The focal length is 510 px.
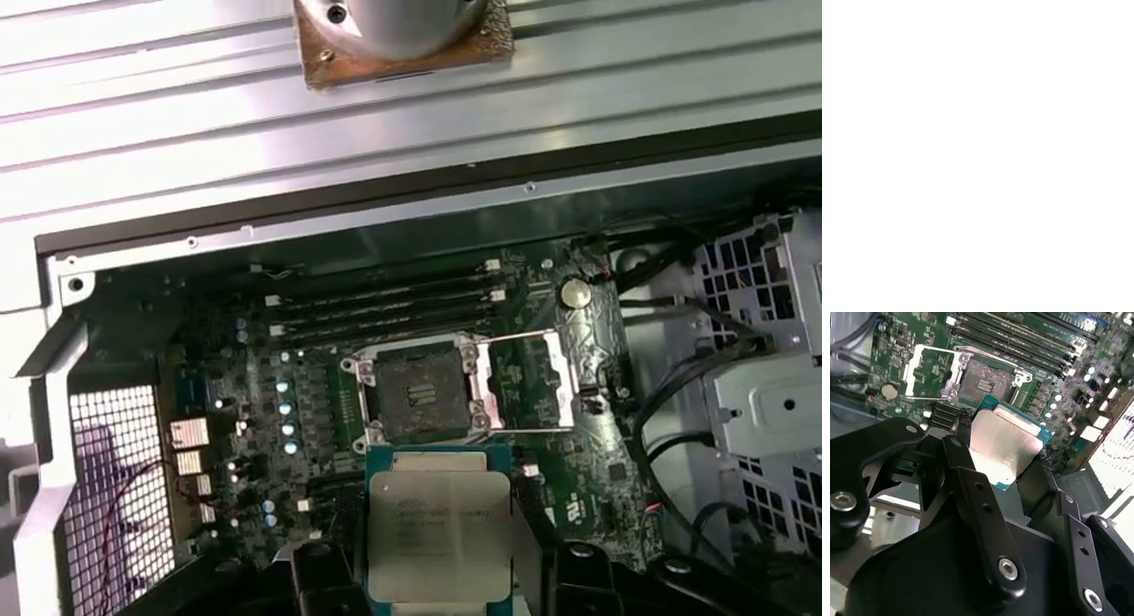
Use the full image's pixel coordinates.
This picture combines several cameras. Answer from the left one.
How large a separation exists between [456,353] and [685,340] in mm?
165

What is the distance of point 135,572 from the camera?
26.7cm

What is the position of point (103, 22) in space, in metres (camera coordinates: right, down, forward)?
(-0.235, -0.225, 0.389)

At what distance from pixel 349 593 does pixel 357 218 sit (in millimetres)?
142

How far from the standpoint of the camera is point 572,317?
1.140 ft

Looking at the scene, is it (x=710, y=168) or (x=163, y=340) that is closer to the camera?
(x=710, y=168)

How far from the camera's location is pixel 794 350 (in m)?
0.273

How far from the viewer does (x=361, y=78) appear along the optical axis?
377 millimetres

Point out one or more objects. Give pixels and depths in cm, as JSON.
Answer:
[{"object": "cpu cover", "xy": [529, 380], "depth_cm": 34.5}]

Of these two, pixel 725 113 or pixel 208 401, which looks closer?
pixel 208 401

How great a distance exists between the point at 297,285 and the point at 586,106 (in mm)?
250

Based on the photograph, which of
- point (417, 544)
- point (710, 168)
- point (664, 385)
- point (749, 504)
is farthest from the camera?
point (749, 504)

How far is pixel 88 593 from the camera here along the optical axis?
0.222 metres

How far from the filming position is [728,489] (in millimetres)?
352

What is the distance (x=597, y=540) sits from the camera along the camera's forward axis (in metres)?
0.337

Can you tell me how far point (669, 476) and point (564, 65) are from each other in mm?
308

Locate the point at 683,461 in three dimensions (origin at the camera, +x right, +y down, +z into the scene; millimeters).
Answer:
(192, 103, 353)

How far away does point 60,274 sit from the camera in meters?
0.205
